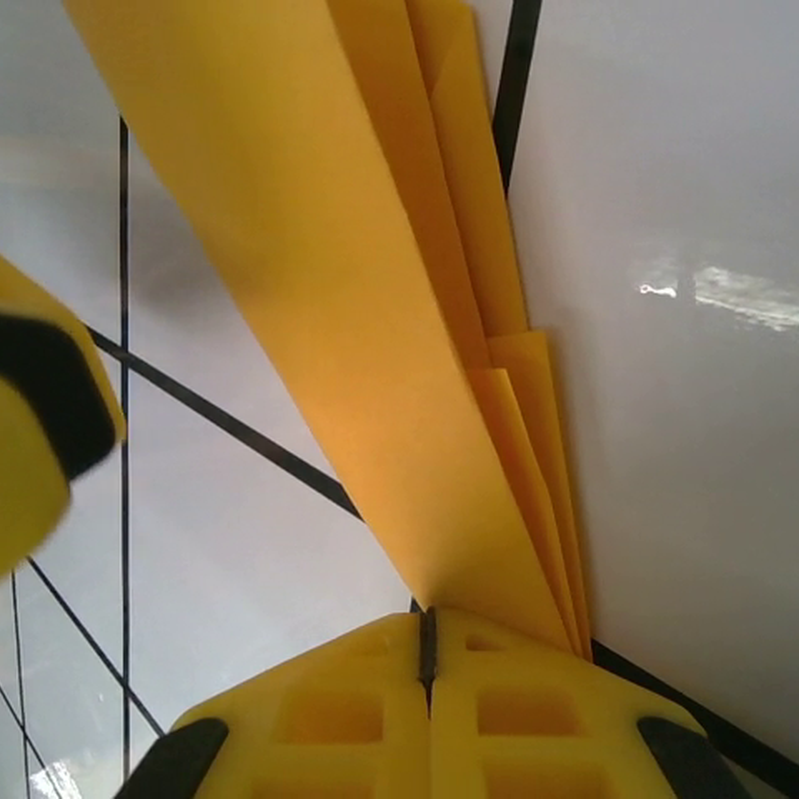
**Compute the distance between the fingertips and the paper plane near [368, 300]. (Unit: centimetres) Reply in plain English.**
About 4.9 cm.

